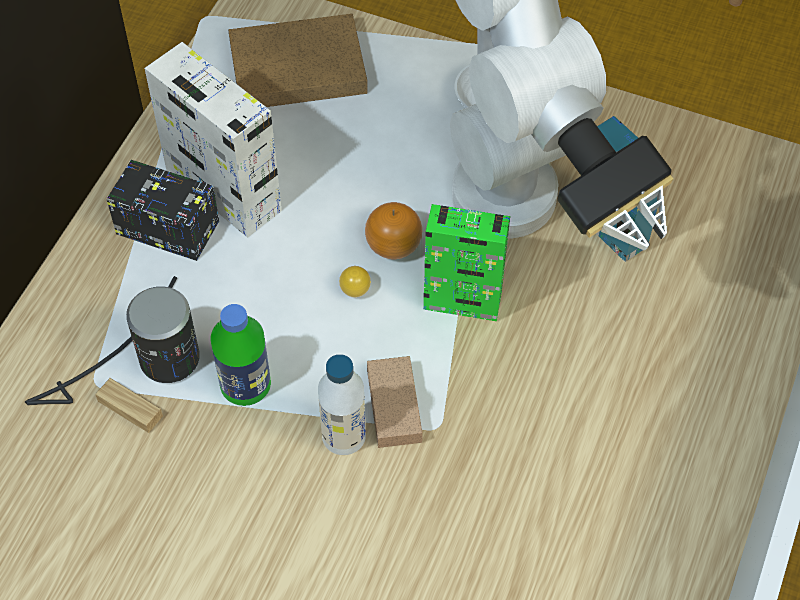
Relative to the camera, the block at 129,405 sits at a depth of 1.71m.
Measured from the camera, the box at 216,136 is 1.73m away.
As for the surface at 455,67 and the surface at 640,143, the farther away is the surface at 455,67.
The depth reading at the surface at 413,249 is 1.82m.
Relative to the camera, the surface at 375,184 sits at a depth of 1.92m.
